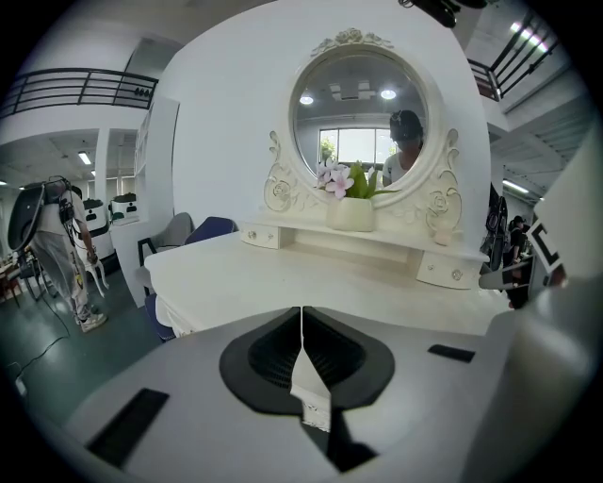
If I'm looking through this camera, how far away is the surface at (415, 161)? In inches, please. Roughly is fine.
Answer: 12 inches
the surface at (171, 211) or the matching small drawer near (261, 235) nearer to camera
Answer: the matching small drawer near (261, 235)
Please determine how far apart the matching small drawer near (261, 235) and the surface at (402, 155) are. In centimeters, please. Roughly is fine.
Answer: 49 centimeters
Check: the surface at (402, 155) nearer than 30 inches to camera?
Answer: yes
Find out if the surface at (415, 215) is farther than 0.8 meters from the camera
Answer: no
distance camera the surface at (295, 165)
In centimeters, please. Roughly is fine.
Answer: 45 centimeters
